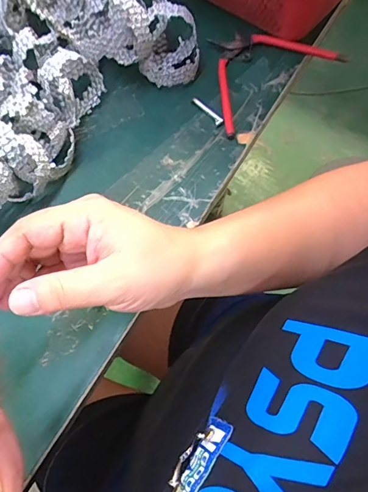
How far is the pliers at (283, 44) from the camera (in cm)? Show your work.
Edge pixels: (218, 61), (346, 61)
Physical size across the line of sight ≈ 13.9 cm
Size in pixels = 346 - 218 = 128 px
Focal length ≈ 390 px
Distance from the camera = focal length × physical size / size in pixels = 390 × 13.9 / 128 = 42.4 cm
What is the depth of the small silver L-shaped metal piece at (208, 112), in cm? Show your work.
Edge pixels: (194, 97), (221, 125)
Physical size across the line of sight ≈ 4.0 cm
Size in pixels = √((221 - 194)² + (125 - 97)²) = 39 px
Distance from the camera = focal length × physical size / size in pixels = 390 × 4.0 / 39 = 40.0 cm
